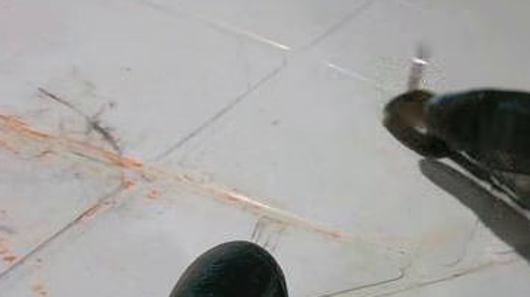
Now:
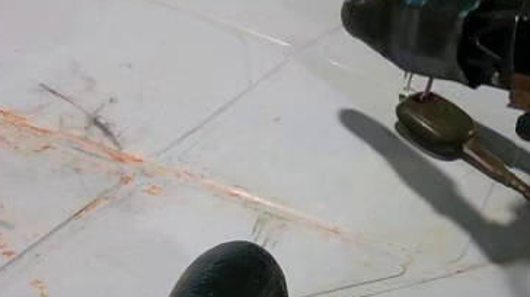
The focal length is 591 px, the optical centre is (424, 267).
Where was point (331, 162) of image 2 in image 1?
[330, 165]
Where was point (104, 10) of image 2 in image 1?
[102, 13]
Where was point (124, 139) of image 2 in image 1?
[124, 143]
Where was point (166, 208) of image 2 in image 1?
[166, 213]
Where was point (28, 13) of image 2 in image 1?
[27, 17]
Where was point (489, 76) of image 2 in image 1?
moved
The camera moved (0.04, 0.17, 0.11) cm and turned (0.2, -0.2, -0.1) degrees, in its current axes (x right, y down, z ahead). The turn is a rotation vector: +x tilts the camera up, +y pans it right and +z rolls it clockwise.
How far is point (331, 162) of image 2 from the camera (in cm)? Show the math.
In image 1: (330, 165)
Lens distortion: small
Without the rotation = (330, 165) rotated by (-0.2, 0.2, 0.1) degrees = (332, 167)
Parallax in y = 167 - 162 = 5 px, too small to triangulate
Depth by eye ≈ 22.4 cm
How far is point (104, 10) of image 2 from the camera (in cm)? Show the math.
In image 1: (102, 13)
Lens distortion: small
Without the rotation = (102, 13) rotated by (-0.2, 0.2, 0.1) degrees = (106, 15)
Parallax in y = 15 - 10 = 5 px, too small to triangulate
Depth by eye ≈ 24.9 cm
